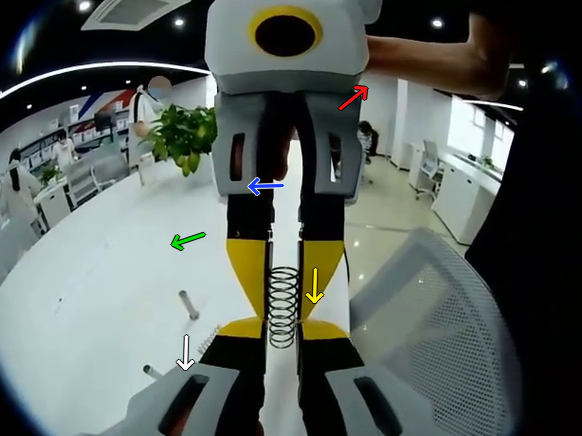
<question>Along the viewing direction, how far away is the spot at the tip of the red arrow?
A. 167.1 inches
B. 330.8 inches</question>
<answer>A</answer>
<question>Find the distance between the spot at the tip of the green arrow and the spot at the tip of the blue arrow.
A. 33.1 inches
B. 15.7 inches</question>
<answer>B</answer>
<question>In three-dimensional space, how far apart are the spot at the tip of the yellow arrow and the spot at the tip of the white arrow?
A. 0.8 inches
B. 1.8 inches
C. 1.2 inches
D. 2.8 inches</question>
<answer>D</answer>
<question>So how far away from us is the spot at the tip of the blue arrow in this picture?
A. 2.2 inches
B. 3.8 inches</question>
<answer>B</answer>
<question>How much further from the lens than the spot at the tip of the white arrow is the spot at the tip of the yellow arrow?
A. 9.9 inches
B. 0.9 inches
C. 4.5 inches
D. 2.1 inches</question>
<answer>D</answer>
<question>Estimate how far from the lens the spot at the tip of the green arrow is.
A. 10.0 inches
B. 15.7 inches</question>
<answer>B</answer>
